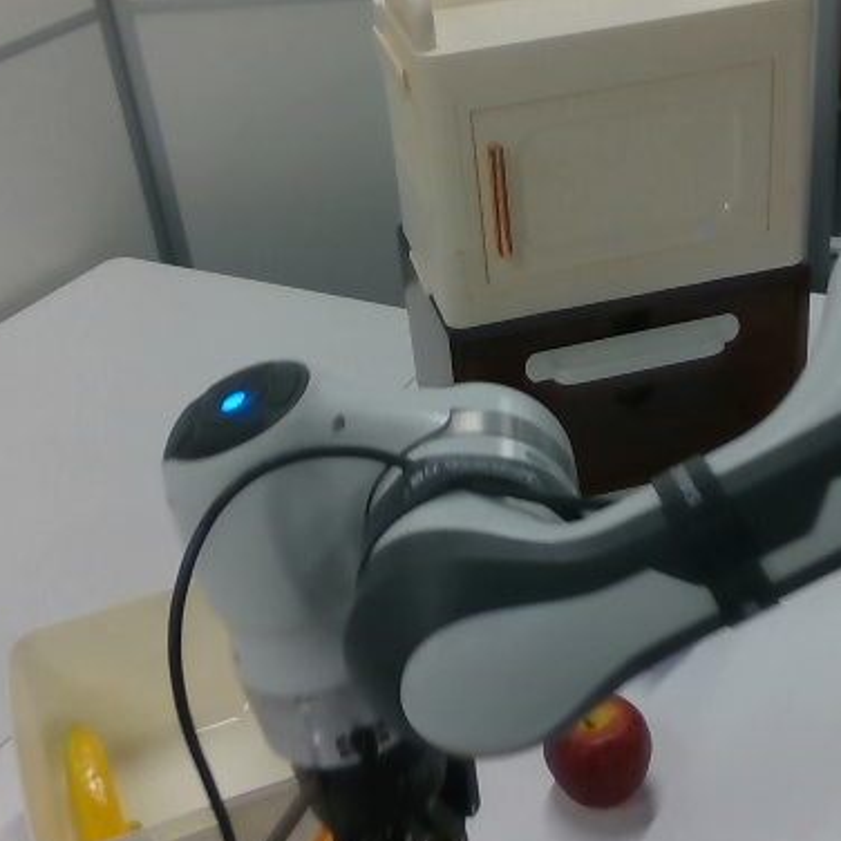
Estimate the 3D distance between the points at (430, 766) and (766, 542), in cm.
25.3
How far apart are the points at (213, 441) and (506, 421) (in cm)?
12.4
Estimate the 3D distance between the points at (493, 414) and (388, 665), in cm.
13.2
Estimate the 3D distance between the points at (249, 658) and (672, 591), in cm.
21.6
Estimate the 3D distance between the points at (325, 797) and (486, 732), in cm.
18.4
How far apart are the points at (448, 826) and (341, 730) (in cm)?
14.3
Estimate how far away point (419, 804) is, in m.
0.68
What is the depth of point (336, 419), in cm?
57.3
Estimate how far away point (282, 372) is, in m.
0.59
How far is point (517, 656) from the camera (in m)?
0.50
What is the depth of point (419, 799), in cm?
67.4
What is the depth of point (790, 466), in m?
0.49
